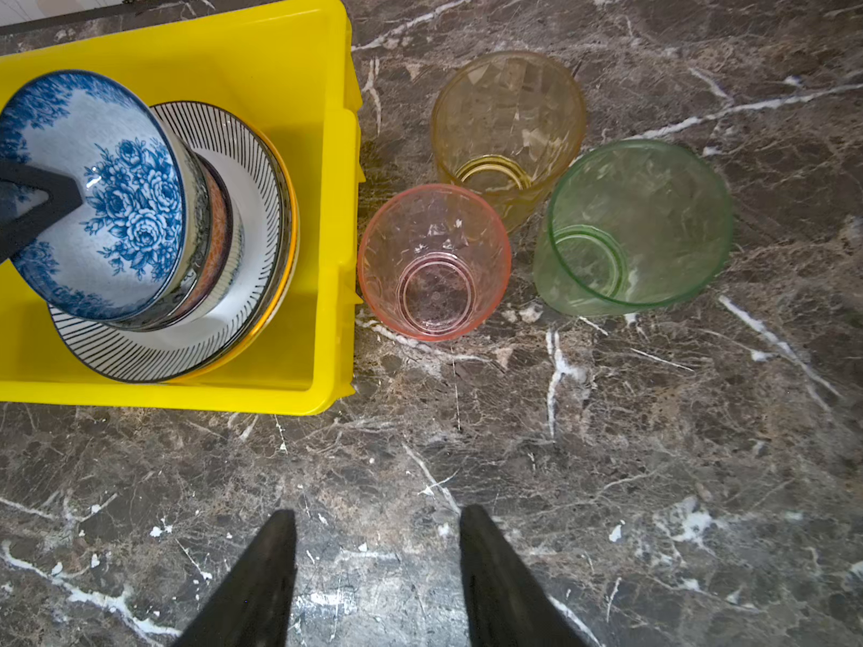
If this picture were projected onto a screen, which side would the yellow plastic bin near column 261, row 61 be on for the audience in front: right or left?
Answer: left
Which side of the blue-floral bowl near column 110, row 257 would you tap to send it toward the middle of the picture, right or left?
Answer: left
